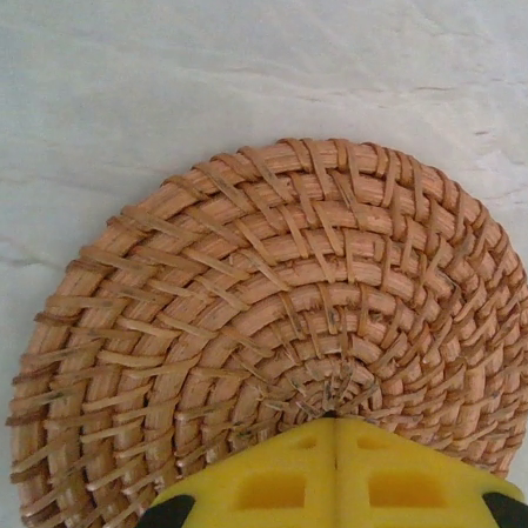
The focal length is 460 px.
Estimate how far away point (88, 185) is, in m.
0.073
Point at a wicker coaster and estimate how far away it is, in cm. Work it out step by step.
Location: (280, 327)
Endpoints: (15, 378), (527, 283)
Size in pixels = √((527 − 15)² + (378 − 283)²) = 521 px
Real size ≈ 9.7 cm
Distance from the camera = focal length × real size / size in pixels = 460 × 9.7 / 521 = 8.6 cm
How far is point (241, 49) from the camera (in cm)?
7.6
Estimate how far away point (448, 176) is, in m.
0.093
